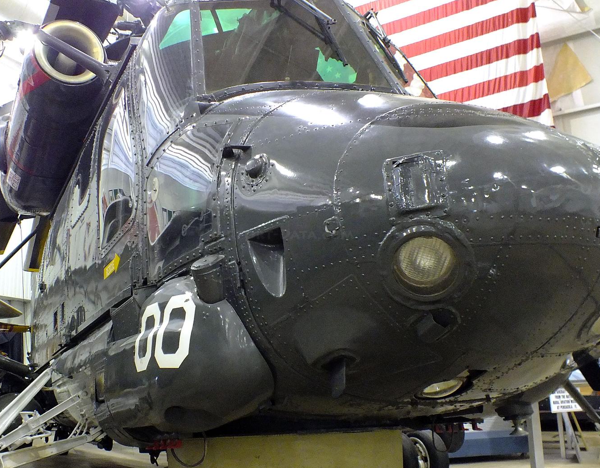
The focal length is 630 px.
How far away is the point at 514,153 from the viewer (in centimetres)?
177

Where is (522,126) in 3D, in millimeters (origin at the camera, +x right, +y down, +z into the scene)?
(670, -325, 1926)

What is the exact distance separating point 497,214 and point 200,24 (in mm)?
1915

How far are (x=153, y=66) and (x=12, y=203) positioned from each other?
9.87 feet

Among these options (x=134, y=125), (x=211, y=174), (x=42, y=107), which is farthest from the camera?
(x=42, y=107)

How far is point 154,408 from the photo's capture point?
2097 millimetres

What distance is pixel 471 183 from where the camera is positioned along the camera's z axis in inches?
67.9

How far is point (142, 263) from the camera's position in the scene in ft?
8.56

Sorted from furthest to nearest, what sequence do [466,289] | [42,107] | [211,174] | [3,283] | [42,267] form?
1. [3,283]
2. [42,267]
3. [42,107]
4. [211,174]
5. [466,289]

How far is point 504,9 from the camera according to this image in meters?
11.0

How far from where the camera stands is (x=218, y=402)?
6.53 ft

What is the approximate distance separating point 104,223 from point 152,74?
0.83 meters

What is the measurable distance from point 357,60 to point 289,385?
1808mm

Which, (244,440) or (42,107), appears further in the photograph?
(42,107)

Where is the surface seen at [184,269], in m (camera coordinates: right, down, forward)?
(-0.42, 0.13, 2.26)

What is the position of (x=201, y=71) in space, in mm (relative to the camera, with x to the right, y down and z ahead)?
(-445, -732, 2825)

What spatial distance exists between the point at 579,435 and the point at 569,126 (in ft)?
24.8

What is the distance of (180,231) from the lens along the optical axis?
7.60ft

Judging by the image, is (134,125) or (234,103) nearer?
(234,103)

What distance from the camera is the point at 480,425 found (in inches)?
295

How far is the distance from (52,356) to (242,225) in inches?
117

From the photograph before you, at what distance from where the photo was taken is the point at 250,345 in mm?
1997

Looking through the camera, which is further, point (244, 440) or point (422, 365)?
point (244, 440)
